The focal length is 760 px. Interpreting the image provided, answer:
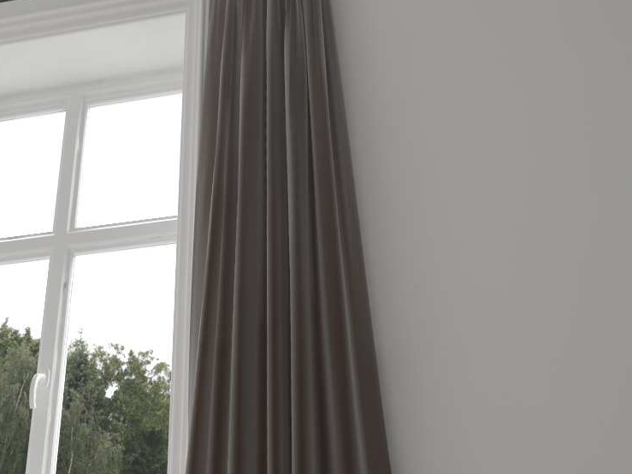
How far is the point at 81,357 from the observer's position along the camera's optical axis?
2.54 meters

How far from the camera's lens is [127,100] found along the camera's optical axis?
2888 millimetres

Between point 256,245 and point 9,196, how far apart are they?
1.29 metres

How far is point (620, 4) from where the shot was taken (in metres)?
2.17

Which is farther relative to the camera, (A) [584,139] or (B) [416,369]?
(A) [584,139]

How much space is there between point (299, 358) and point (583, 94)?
1.08 metres

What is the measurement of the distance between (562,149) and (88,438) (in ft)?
5.53

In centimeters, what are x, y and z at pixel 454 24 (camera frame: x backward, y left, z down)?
(-228, -42, -65)

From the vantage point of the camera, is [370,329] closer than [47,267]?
Yes

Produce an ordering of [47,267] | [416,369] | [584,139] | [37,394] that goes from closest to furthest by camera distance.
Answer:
[416,369] < [584,139] < [37,394] < [47,267]

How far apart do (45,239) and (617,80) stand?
6.39 feet

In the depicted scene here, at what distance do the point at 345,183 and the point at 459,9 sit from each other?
68 cm

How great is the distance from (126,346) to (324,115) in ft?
3.38

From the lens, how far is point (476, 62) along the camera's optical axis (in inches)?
86.9

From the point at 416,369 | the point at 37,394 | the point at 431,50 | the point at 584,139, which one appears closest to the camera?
the point at 416,369

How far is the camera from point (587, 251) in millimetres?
1932

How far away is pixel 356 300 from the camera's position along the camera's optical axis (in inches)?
77.0

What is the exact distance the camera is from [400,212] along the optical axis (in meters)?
2.09

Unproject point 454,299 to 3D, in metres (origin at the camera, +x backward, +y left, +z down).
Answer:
(-1.96, -0.36, 0.16)

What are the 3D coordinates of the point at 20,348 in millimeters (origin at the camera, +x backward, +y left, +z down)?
(-2602, 995, 376)

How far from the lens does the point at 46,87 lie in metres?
2.95

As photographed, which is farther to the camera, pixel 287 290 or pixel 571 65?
pixel 571 65

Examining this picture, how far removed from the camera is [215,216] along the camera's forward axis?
205 cm
